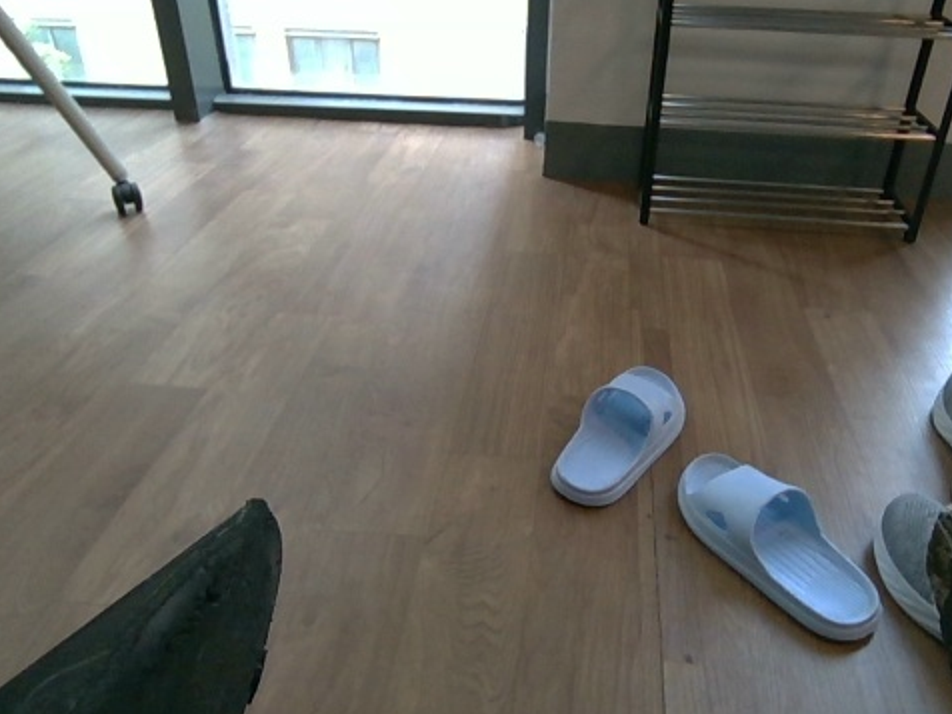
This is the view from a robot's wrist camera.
<question>Is the sandals's width bigger than 12 cm? (Y/N)</question>
<answer>N.</answer>
<question>Need the sandals's length. Report lengths in centimeters. Reply in plain English.</question>
<answer>Judging from the image, the sandals is about 22.1 cm long.</answer>
<question>Figure out whether the sandals or the castor is nearer the camera. Reply in plain English.</question>
<answer>For the castor versus the sandals, closer to the camera is the sandals.</answer>
